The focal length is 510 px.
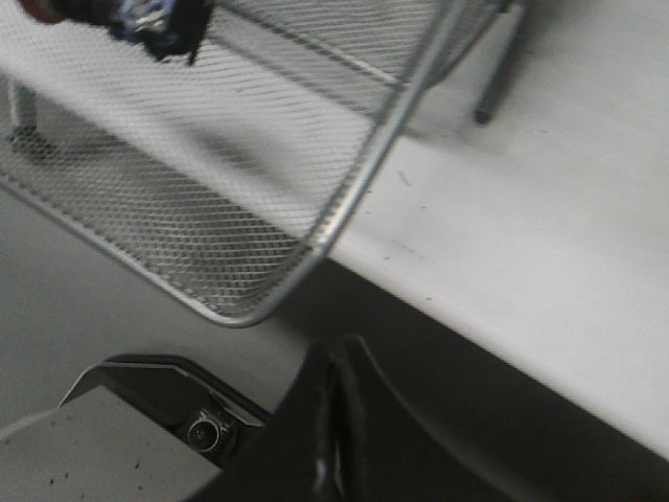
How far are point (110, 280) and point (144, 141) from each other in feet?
2.92

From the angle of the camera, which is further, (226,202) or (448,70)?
(226,202)

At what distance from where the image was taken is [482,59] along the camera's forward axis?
0.32 meters

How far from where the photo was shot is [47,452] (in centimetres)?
58.2

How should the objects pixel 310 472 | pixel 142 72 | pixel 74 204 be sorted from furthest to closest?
pixel 142 72
pixel 74 204
pixel 310 472

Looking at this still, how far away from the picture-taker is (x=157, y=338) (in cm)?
107.7

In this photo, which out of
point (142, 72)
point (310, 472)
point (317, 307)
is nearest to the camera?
point (310, 472)

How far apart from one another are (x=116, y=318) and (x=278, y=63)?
3.001ft

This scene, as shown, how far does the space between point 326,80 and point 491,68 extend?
10.2 cm

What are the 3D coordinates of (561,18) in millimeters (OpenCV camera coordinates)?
(145, -139, 326)

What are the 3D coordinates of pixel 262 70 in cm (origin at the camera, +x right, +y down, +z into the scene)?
(-4.4, -10.9, 33.3)

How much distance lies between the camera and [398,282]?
11.43 inches

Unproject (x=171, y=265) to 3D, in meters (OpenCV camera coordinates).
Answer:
(-0.064, 0.010, 0.206)

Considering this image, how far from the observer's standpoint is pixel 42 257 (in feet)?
3.77

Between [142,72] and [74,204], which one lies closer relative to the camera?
[74,204]

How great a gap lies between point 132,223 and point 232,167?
99 mm

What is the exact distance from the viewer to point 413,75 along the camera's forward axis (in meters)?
0.19

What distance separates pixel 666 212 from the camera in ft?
0.94

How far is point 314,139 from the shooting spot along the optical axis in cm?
31.8

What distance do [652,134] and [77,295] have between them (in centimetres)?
111.3

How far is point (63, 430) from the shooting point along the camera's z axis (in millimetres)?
623

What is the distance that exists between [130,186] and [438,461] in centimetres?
25.3

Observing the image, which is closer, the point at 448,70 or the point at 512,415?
the point at 448,70
